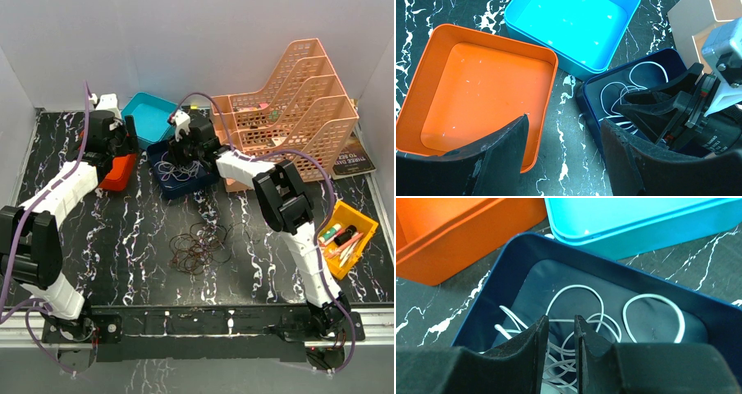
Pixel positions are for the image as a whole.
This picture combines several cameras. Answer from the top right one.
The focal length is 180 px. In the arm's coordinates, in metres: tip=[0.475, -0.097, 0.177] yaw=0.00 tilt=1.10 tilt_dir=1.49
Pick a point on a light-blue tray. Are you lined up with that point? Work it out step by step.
Light-blue tray: pixel (575, 24)
Spot straight below the gripper: (550, 129)
Offset right in the image ≈ 0.044 m
Offset up in the image ≈ 0.202 m
Image right, in the arm's axes = (cos(yaw), sin(yaw)) = (cos(0.00), sin(0.00)) = (1.000, 0.000)
Image up, in the arm's axes = (-sin(yaw), cos(yaw)) = (0.000, 1.000)
Move = offset right × image right + offset up × image up = 0.044 × (1.000, 0.000) + 0.202 × (0.000, 1.000) = (0.044, 0.202) m
New position = tip + move = (0.475, -0.097) + (0.044, 0.202) = (0.519, 0.105) m
Distance to move = √(0.044² + 0.202²) = 0.207 m
Lined up (within 0.02 m)? 0.207 ≥ 0.02, so no
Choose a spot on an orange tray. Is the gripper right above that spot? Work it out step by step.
Orange tray: pixel (490, 94)
Spot straight below the gripper: (550, 129)
Offset right in the image ≈ -0.103 m
Offset up in the image ≈ 0.058 m
Image right, in the arm's axes = (cos(yaw), sin(yaw)) = (cos(0.00), sin(0.00)) = (1.000, 0.000)
Image up, in the arm's axes = (-sin(yaw), cos(yaw)) = (0.000, 1.000)
Move = offset right × image right + offset up × image up = -0.103 × (1.000, 0.000) + 0.058 × (0.000, 1.000) = (-0.103, 0.058) m
New position = tip + move = (0.475, -0.097) + (-0.103, 0.058) = (0.372, -0.039) m
Distance to move = √((-0.103)² + 0.058²) = 0.118 m
Lined up (within 0.02 m)? 0.118 ≥ 0.02, so no
